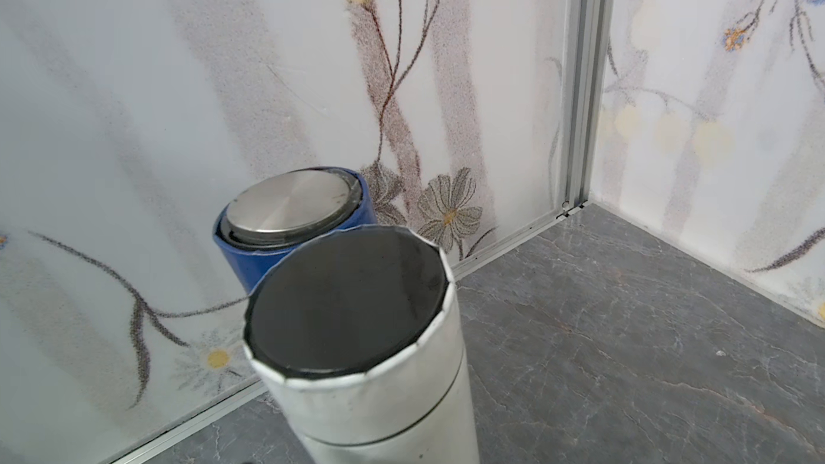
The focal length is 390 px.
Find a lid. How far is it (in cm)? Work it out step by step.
Location: (345, 303)
Edge pixels: (245, 328), (446, 277)
Size in the image = sqrt((446 - 245)^2 + (328 - 277)^2) = 207 px
True size ≈ 5.9 cm
Depth = focal length * true size / size in the image = 390 * 5.9 / 207 = 11.1 cm
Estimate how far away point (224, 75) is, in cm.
29.7
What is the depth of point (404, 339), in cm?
10.4
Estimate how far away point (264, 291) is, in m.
0.123
